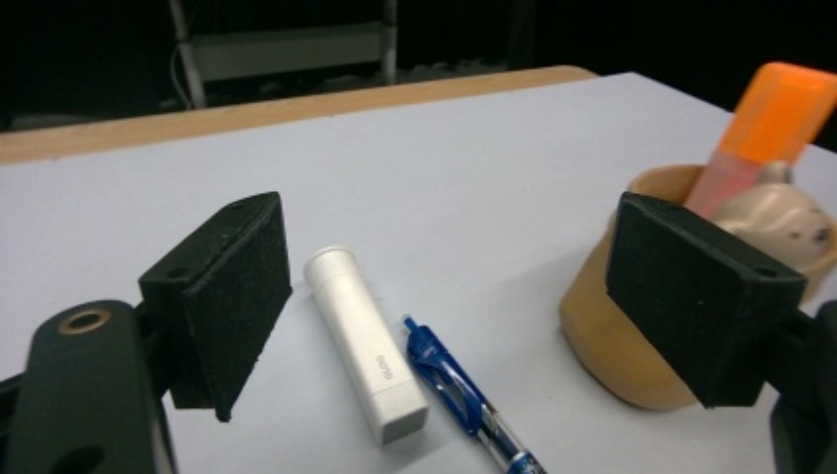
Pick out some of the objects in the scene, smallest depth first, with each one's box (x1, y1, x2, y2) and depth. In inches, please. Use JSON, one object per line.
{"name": "beige animal figurine", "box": [711, 162, 837, 284], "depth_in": 4.6}
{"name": "white rectangular stick device", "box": [304, 247, 428, 444], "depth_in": 6.0}
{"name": "orange highlighter", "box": [685, 63, 837, 219], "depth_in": 6.1}
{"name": "tan cup", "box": [559, 164, 837, 411], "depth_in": 6.9}
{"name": "blue pen", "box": [405, 316, 545, 474], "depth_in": 7.1}

